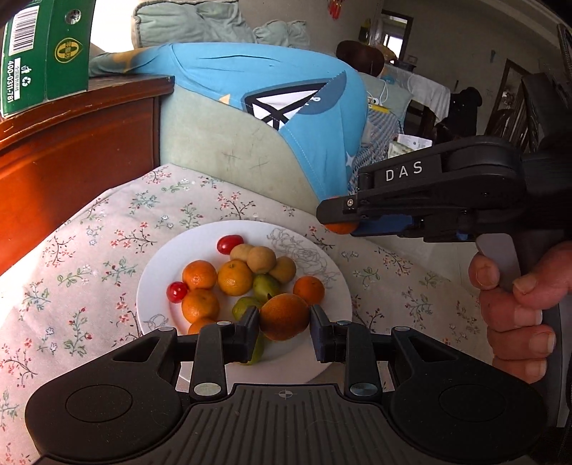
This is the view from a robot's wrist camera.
* **the orange located at (235, 275) grip opening:** 3 cm
* **nearer the camera, the white plate located at (289, 362) or the orange located at (235, 275):** the white plate
